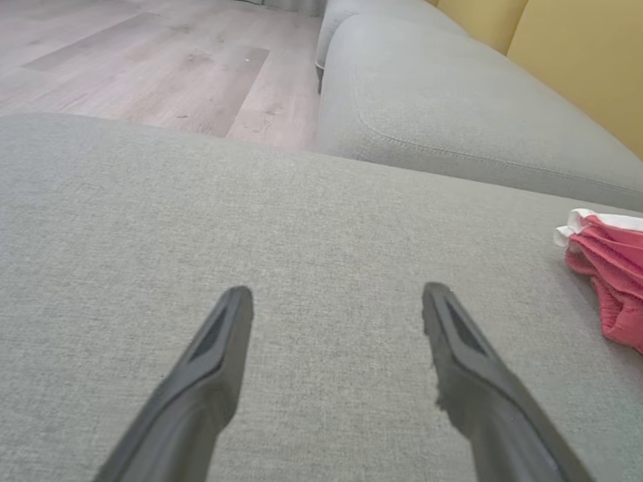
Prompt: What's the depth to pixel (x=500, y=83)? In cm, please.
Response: 92.5 centimeters

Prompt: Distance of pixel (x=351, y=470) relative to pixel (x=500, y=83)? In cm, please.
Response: 93.8 centimeters

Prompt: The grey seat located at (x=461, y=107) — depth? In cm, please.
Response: 72.1 centimeters

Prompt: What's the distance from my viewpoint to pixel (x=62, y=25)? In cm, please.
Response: 197.4 centimeters

